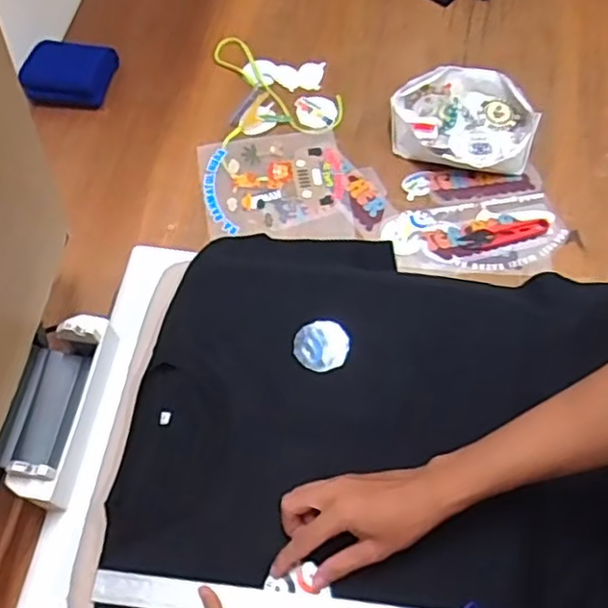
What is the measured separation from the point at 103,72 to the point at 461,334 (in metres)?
0.65

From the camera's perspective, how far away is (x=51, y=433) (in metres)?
0.66

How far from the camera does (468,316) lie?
681 mm

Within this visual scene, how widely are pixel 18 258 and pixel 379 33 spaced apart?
0.70 meters

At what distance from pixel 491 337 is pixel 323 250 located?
234mm

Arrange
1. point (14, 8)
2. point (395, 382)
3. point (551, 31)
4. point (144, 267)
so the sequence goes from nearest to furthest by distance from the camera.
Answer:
point (395, 382), point (144, 267), point (551, 31), point (14, 8)

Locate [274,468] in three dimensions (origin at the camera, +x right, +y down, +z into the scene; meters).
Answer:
(-0.028, 0.154, 0.604)

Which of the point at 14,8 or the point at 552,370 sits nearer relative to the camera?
the point at 552,370

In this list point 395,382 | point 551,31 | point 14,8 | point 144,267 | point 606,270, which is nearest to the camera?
point 395,382

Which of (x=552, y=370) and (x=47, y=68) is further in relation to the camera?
(x=47, y=68)

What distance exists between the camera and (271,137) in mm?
907

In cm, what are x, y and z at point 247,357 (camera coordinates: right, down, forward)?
(-5.7, 5.4, 65.5)

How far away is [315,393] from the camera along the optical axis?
2.112 feet

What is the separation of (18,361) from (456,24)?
83.9cm

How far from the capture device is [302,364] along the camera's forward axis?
65.6 cm

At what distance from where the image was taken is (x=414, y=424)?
2.065 feet

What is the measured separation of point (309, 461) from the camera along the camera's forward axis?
61.0cm

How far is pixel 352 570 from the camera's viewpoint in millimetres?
543

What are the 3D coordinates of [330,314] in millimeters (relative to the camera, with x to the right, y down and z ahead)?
(28, 11, 674)

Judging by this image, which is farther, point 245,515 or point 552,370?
point 552,370

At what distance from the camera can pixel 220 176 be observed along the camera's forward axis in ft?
2.89

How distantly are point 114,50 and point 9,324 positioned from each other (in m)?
0.54

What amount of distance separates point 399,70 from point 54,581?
0.85 metres
